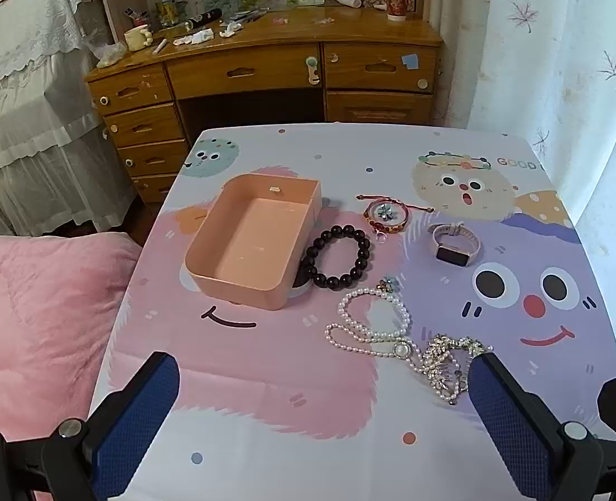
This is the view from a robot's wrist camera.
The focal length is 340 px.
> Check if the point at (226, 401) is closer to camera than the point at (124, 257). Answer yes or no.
yes
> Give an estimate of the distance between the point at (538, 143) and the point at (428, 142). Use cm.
23.0
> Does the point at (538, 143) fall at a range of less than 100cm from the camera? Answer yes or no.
yes
